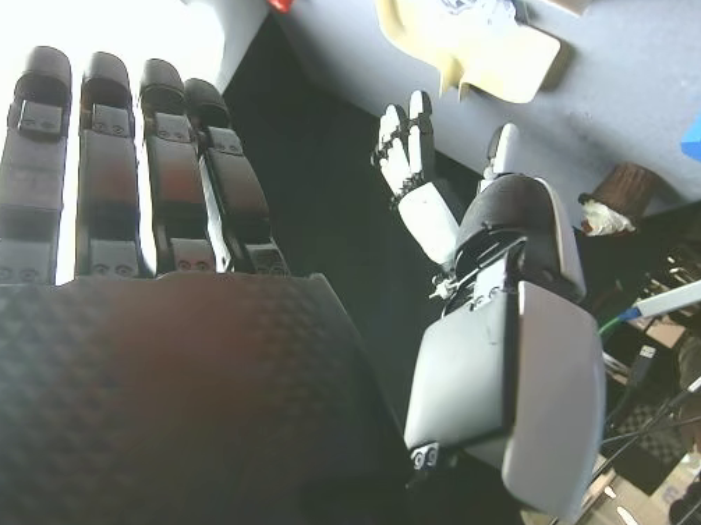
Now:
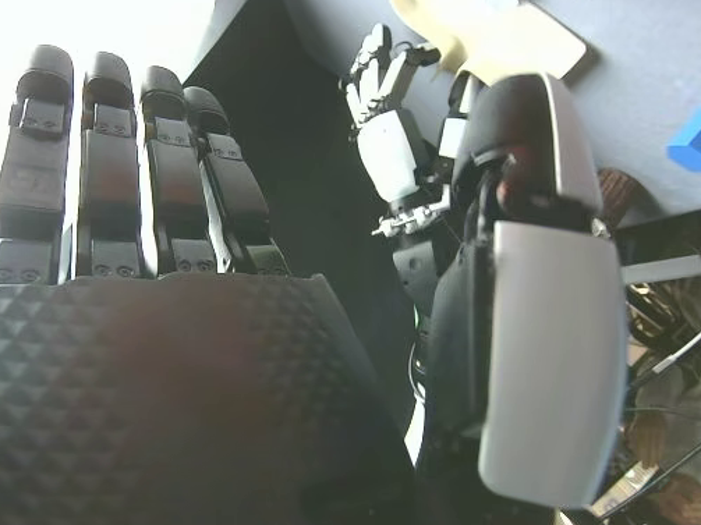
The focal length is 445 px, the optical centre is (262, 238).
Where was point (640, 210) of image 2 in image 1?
[661, 200]
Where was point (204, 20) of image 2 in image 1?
[215, 68]
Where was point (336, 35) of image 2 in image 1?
[340, 64]
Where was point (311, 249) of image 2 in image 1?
[339, 270]
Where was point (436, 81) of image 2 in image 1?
[444, 97]
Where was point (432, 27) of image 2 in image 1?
[437, 51]
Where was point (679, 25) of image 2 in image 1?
[677, 33]
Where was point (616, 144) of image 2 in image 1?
[630, 141]
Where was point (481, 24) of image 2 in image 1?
[485, 45]
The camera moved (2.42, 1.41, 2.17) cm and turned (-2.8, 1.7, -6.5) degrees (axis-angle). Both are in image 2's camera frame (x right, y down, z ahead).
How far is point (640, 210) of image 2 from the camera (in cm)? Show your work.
In image 1: (661, 200)
Lens distortion: too large to triangulate
Depth ~ 47.7 cm
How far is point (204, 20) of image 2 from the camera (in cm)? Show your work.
In image 1: (215, 68)
Lens distortion: small
Corrected for the turn = (215, 68) rotated by (2.8, -1.7, 6.5) degrees = (222, 37)
Shift in x = 222 - 204 = 18 px
Pixels from centre = 222 - 262 = -40 px
Depth = (focal length * move right - pixels from centre * move ahead) / shift = (445 * 2.42 - (-40) * 2.17) / 18 = (1076.9 - (-86.8)) / 18 = 1163.7 / 18 = 64.7 cm
